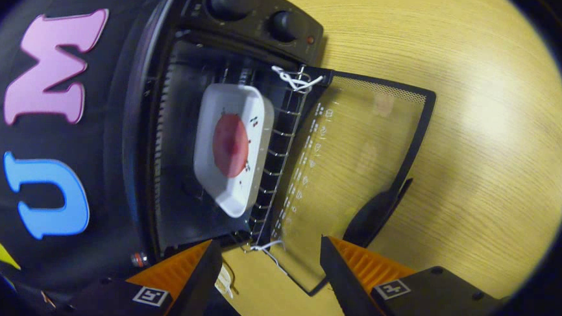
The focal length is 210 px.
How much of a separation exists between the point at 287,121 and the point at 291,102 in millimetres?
23

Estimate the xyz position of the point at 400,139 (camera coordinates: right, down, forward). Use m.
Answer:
(0.115, -0.019, 0.178)

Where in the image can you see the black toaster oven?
(212, 45)

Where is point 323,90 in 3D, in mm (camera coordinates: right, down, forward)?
(50, -89, 228)

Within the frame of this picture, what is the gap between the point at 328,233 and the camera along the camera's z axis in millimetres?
224

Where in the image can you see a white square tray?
(241,187)

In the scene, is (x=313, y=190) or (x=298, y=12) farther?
(x=313, y=190)

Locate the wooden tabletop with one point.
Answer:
[465,77]

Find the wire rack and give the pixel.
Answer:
[280, 155]

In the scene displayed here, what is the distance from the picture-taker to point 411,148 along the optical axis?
6.67 inches

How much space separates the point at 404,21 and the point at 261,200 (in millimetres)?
302

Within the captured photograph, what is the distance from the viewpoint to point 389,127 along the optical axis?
7.28 inches

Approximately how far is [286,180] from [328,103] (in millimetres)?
120

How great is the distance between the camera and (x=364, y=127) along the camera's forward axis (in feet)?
0.66

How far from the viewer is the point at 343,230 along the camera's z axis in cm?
21.2

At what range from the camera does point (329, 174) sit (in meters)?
0.23

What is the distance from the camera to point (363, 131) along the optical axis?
7.95 inches

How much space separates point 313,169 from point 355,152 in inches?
2.20

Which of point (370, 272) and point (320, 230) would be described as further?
point (320, 230)

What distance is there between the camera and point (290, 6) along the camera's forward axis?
0.478 feet

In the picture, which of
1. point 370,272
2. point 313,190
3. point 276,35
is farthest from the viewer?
point 313,190
